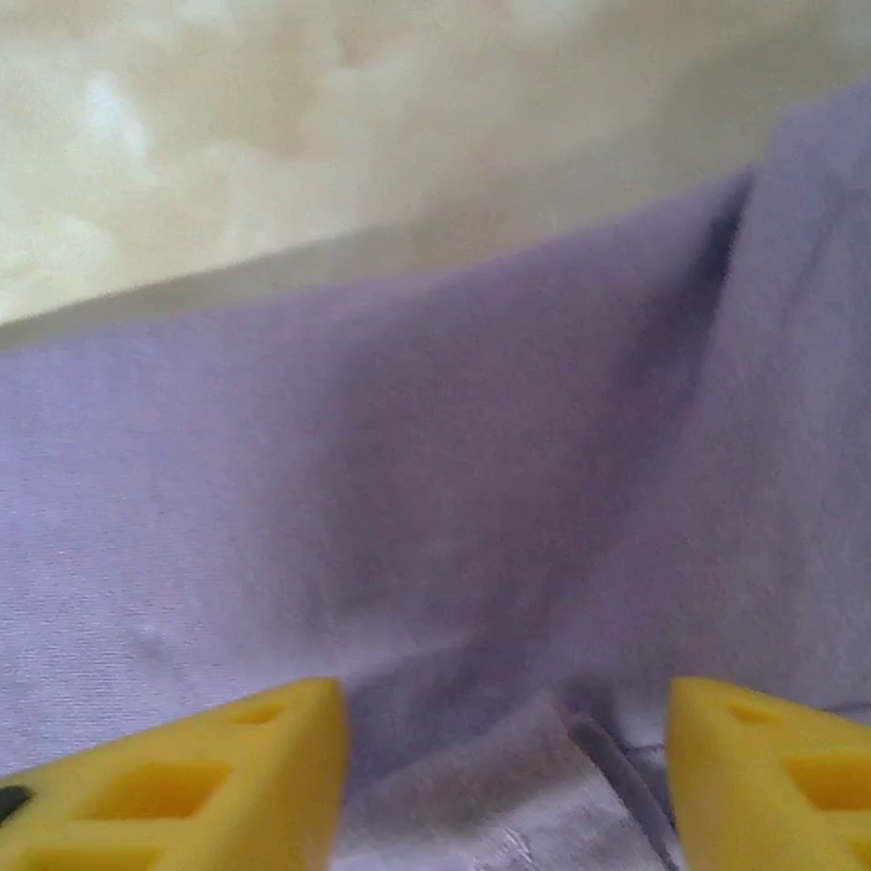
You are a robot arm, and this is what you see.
Is the t-shirt at (x=521, y=527) less than 7 cm from where the fingers end? Reply YES or NO.
YES
